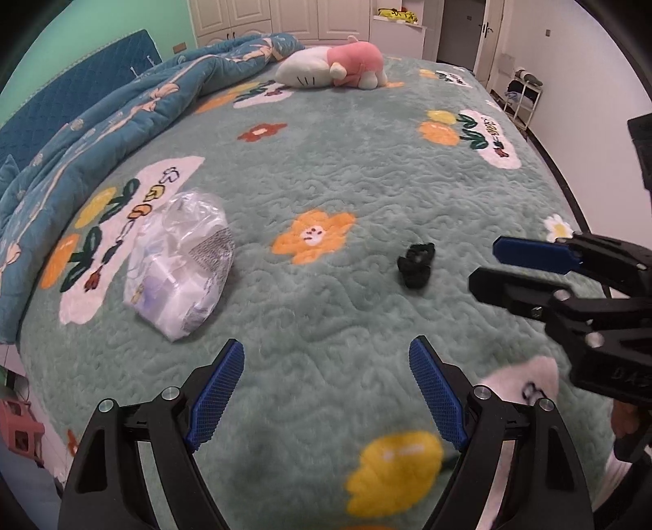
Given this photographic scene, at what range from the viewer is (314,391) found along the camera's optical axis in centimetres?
17.1

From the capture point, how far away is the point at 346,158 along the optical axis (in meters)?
0.309

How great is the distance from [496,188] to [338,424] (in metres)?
0.339

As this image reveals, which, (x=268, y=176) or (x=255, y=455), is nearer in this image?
(x=255, y=455)

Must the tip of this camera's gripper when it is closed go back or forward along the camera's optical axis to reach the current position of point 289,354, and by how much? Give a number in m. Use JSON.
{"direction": "forward", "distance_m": 0.054}

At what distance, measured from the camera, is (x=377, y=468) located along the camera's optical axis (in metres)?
0.139

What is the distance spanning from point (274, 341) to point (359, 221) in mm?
145

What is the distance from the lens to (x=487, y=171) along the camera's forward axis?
0.289 meters

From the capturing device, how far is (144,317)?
19.6 cm

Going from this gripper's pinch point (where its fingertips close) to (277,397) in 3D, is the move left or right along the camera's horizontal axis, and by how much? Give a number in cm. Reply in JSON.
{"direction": "left", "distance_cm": 3.5}

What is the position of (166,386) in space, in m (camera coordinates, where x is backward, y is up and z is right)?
(-0.167, -0.090, -0.134)

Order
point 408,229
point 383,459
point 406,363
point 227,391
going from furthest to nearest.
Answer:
point 408,229 > point 406,363 > point 383,459 > point 227,391

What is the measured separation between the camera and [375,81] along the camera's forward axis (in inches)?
17.96

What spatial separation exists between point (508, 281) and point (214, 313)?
0.697 ft

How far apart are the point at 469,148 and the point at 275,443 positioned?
462 millimetres

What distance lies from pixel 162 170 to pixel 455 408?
0.486m

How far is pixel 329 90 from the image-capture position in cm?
47.2

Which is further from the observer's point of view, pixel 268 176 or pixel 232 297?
pixel 268 176

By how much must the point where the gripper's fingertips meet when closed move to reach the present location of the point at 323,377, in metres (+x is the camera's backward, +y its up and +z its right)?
(-0.045, -0.037, -0.001)

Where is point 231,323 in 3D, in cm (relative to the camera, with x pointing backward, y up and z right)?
(-19.6, -3.6, -7.8)

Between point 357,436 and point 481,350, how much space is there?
0.123 meters

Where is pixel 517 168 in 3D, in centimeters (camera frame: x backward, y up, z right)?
(-29.7, 18.7, 32.1)

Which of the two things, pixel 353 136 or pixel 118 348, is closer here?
pixel 118 348

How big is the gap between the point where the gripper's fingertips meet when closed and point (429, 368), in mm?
57

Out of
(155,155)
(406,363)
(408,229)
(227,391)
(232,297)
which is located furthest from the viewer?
(155,155)

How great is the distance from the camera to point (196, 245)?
18.8cm

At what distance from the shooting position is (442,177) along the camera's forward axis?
0.281 m
